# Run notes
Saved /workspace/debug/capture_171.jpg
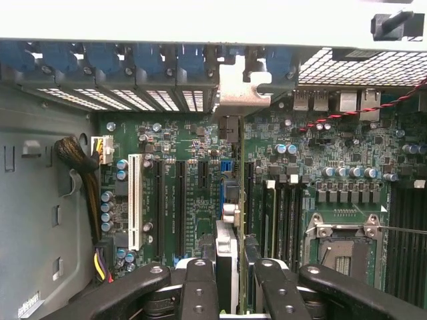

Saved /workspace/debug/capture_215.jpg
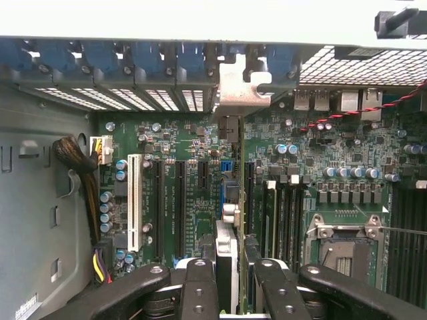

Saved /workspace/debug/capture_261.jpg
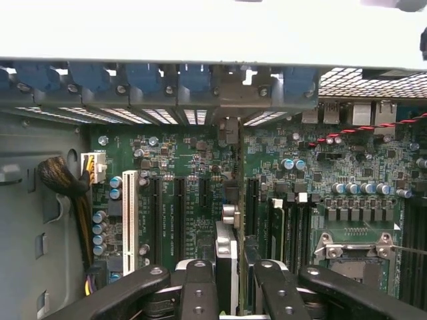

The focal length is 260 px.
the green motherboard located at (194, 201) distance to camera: 23 cm
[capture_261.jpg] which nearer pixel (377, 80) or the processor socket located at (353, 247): Pixel (377, 80)
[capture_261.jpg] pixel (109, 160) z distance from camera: 22 cm
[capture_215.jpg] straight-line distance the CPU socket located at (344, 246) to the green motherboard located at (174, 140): 19 cm
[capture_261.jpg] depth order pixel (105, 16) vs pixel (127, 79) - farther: Pixel (127, 79)
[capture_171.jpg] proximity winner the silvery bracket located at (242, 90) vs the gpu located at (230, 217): The silvery bracket
